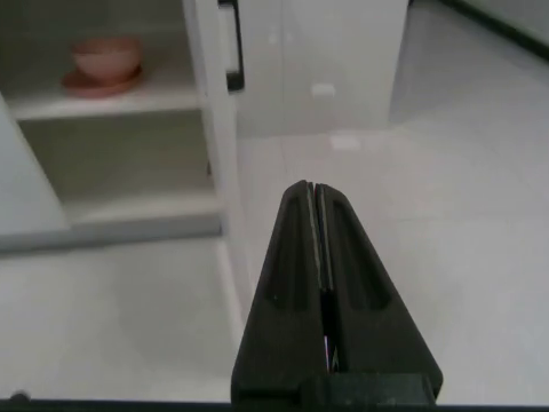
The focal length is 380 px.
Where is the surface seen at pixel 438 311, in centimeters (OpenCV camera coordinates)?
(35.8, 23.1, 79.0)

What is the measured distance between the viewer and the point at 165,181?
944 millimetres

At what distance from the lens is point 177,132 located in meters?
1.10

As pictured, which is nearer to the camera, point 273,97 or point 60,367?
point 60,367

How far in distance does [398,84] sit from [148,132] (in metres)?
1.06

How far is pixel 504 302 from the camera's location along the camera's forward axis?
0.80 m

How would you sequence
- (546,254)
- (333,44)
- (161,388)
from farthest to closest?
1. (333,44)
2. (546,254)
3. (161,388)

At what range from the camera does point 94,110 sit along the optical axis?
0.69 m

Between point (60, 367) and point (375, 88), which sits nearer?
point (60, 367)

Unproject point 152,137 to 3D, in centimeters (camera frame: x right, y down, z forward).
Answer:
(-35.6, -20.0, 109.2)

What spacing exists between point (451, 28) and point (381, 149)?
1322 millimetres

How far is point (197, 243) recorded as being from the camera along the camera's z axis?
96.5 centimetres

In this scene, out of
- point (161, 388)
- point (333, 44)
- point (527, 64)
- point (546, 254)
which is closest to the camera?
point (161, 388)

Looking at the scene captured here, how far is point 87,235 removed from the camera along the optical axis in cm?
96.7

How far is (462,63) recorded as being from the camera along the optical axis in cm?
170.2

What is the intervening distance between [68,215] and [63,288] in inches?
6.98

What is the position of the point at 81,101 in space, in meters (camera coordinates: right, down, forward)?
(-0.367, -0.200, 0.710)

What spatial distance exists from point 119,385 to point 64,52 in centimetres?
78.0

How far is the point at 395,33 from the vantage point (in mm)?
1125

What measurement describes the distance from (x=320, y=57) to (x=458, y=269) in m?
0.75

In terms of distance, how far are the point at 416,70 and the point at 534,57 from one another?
629 millimetres

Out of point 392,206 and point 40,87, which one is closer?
point 40,87

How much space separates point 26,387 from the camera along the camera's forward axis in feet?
2.37
